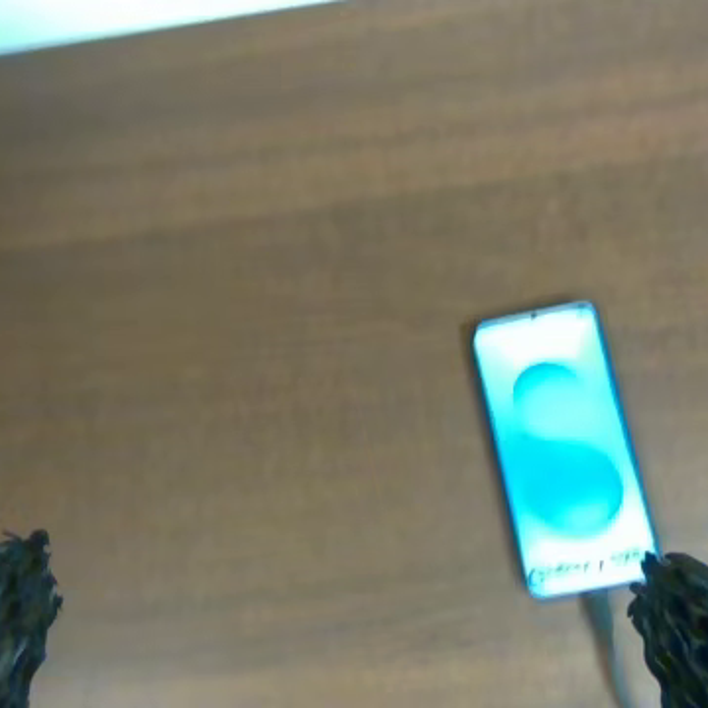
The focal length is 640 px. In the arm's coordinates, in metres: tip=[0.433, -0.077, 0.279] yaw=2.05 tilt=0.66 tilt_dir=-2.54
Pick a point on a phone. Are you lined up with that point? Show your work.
Phone: at (581, 520)
Spot straight below the gripper: (400, 511)
Error right in the image: about 0.102 m
Error up in the image: about -0.003 m
Image right, in the arm's axes = (cos(yaw), sin(yaw)) = (cos(2.05), sin(2.05)) = (-0.461, 0.887)
Image up, in the arm's axes = (-sin(yaw), cos(yaw)) = (-0.887, -0.461)
Move = error right * image right + error up * image up = 0.102 * (-0.461, 0.887) + (-0.003) * (-0.887, -0.461) = (-0.044, 0.092) m
New position = tip + move = (0.433, -0.077) + (-0.044, 0.092) = (0.389, 0.015) m
Length of the move = sqrt((-0.044)^2 + 0.092^2) = 0.102 m
Lined up (within 0.02 m)? 0.102 >= 0.02, so no
